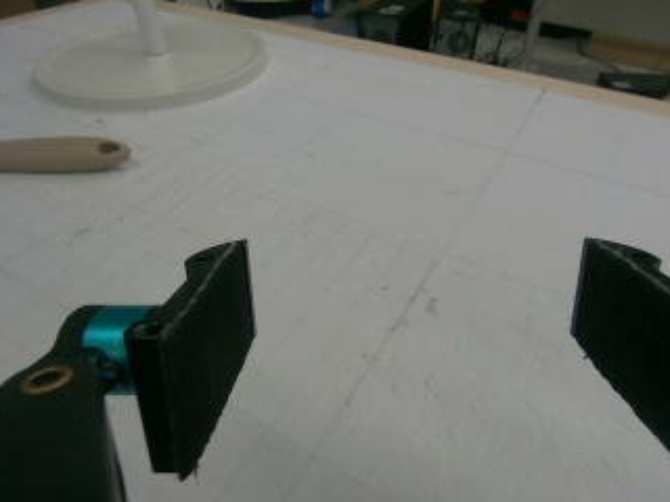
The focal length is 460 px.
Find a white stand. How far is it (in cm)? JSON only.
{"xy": [99, 74], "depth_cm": 40.0}
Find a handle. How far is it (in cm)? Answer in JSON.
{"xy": [74, 153], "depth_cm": 29.1}
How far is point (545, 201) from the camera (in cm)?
28.7
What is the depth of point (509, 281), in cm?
23.5
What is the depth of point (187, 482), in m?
0.159
